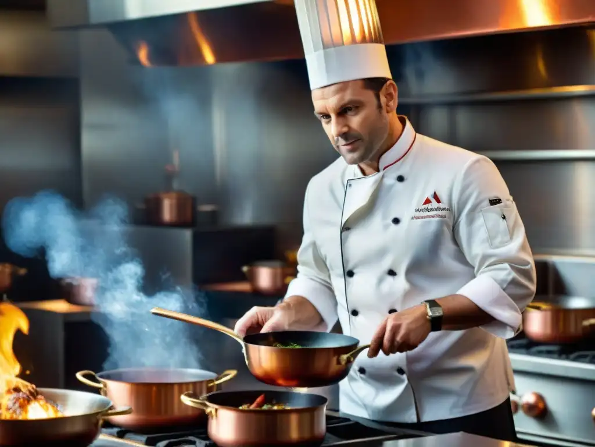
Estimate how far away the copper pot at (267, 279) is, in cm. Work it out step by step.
Endpoints: (242, 271), (292, 269)
Real size ~ 22.2 cm
Apparent size = sqrt((292 - 242)**2 + (271 - 269)**2) = 50 px
Focal length ~ 970 px
Distance from the camera = focal length * real size / apparent size = 970 * 22.2 / 50 = 430.7 cm
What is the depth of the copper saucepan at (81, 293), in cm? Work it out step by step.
Endpoints: (60, 283), (97, 283)
Real size ~ 17.2 cm
Apparent size = 97 - 60 = 37 px
Distance from the camera = focal length * real size / apparent size = 970 * 17.2 / 37 = 450.9 cm
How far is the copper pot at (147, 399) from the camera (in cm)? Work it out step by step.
Endpoints: (75, 376), (235, 376)
Real size ~ 33.8 cm
Apparent size = 235 - 75 = 160 px
Distance from the camera = focal length * real size / apparent size = 970 * 33.8 / 160 = 204.9 cm
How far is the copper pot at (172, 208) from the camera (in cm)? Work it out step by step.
Endpoints: (144, 209), (195, 209)
Real size ~ 25.3 cm
Apparent size = 195 - 144 = 51 px
Distance from the camera = focal length * real size / apparent size = 970 * 25.3 / 51 = 481.2 cm
